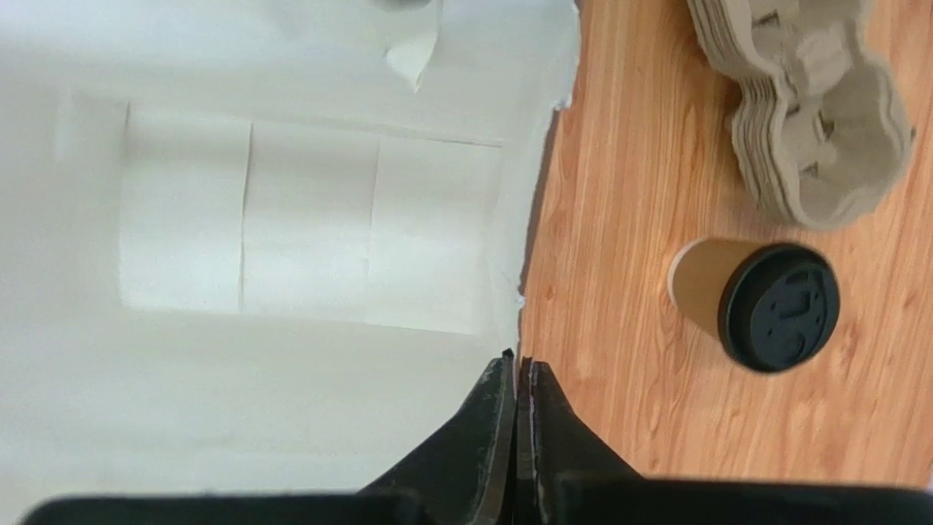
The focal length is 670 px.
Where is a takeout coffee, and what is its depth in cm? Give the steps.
Location: (764, 302)
Edge pixels: (748, 368), (757, 243)
Apparent size = sqrt((757 - 748)**2 + (368 - 243)**2) = 125 px
Actual size ~ 8.0 cm
Distance from the camera = focal length * actual size / apparent size = 670 * 8.0 / 125 = 42.9 cm
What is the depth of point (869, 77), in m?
0.43
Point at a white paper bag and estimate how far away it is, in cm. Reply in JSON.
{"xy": [174, 375], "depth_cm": 39.0}
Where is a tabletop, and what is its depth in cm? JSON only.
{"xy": [640, 235], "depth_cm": 48.7}
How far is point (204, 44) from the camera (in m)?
0.36
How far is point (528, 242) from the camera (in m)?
0.46
